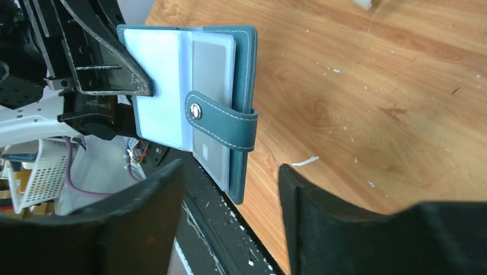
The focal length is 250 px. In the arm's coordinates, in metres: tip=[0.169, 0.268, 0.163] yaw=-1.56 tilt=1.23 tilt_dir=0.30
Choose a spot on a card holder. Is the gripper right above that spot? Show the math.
Card holder: at (227, 123)
Where the gripper would land: (231, 165)
Error right in the image ≈ 0.016 m
Error up in the image ≈ 0.019 m
Image right, in the arm's axes = (cos(yaw), sin(yaw)) = (cos(-1.56), sin(-1.56)) = (0.011, -1.000)
Image up, in the arm's axes = (-sin(yaw), cos(yaw)) = (1.000, 0.011)
Move = error right · image right + error up · image up = 0.016 · (0.011, -1.000) + 0.019 · (1.000, 0.011) = (0.019, -0.016) m
Target = tip + move = (0.169, 0.268) + (0.019, -0.016) = (0.188, 0.252) m
Length of the move = √(0.019² + (-0.016)²) = 0.025 m
Lined up (within 0.02 m)? 0.025 ≥ 0.02, so no
